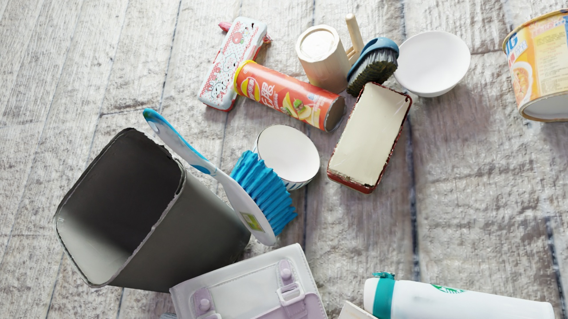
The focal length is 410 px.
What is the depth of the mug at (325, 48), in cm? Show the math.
Opposite edges: (314, 25), (338, 93)
True size across the view: about 12.9 cm
Size in pixels = sqrt((338 - 314)^2 + (93 - 25)^2) = 72 px
Distance = focal length * true size / size in pixels = 410 * 12.9 / 72 = 73.5 cm
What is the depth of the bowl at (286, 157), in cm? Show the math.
Opposite edges: (265, 128), (311, 180)
True size across the view: about 11.9 cm
Size in pixels = sqrt((311 - 265)^2 + (180 - 128)^2) = 69 px
Distance = focal length * true size / size in pixels = 410 * 11.9 / 69 = 70.7 cm
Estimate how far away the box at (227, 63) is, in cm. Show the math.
Opposite edges: (256, 20), (213, 107)
True size across the view: about 20.0 cm
Size in pixels = sqrt((256 - 213)^2 + (107 - 20)^2) = 97 px
Distance = focal length * true size / size in pixels = 410 * 20.0 / 97 = 84.5 cm
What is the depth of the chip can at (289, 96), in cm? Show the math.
Opposite edges: (234, 74), (343, 117)
True size across the view: about 21.6 cm
Size in pixels = sqrt((343 - 234)^2 + (117 - 74)^2) = 117 px
Distance = focal length * true size / size in pixels = 410 * 21.6 / 117 = 75.7 cm
